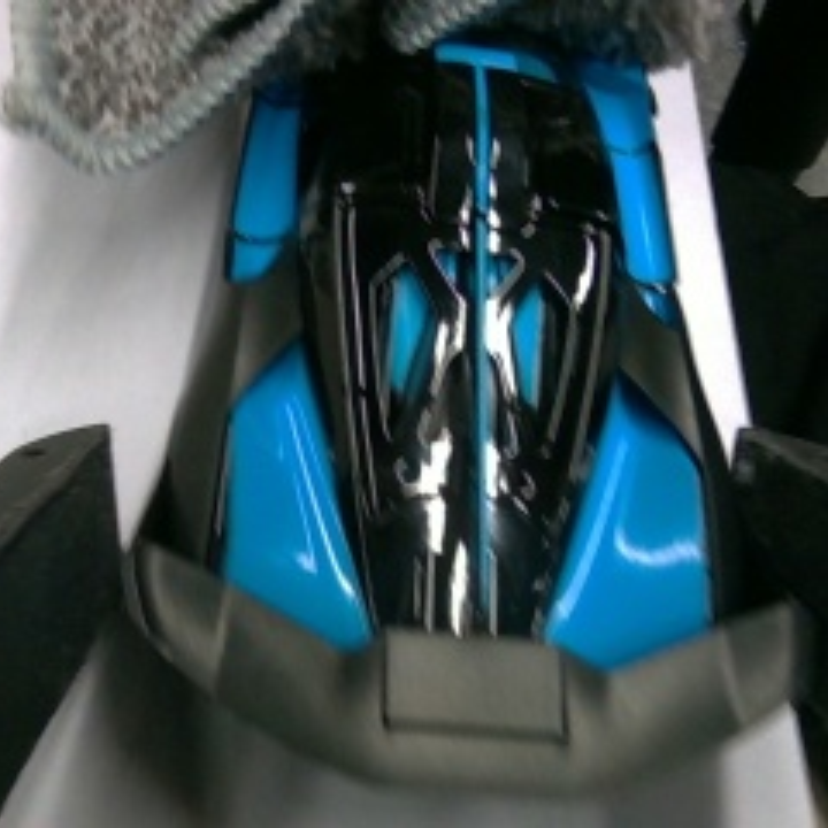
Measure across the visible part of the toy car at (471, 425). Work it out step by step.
Physical size ≈ 5.8 cm
Edges: (160, 510), (690, 367)
Apparent size = √((690 − 160)² + (510 − 367)²) = 549 px
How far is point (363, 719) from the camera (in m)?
0.060
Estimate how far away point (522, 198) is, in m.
0.089
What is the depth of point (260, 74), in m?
0.093
